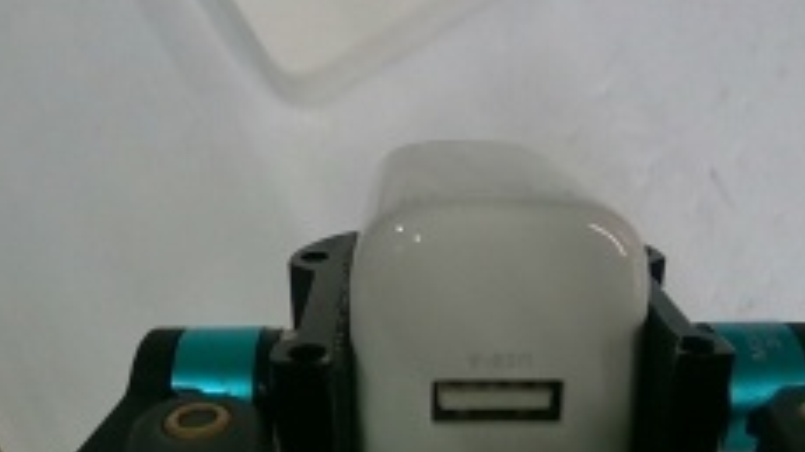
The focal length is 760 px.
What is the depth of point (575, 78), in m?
0.247
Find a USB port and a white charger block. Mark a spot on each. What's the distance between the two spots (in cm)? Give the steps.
USB port: pixel (470, 401), depth: about 8.7 cm
White charger block: pixel (502, 282), depth: about 8.4 cm
Gap in the image plane: about 1.4 cm
Depth gap = 8.7 - 8.4 = 0.3 cm
Total distance = sqrt(gap in the image plane^2 + depth gap^2) = sqrt(1.4^2 + 0.3^2) = 1.4 cm
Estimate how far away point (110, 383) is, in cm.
23.3
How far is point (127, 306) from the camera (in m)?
0.234
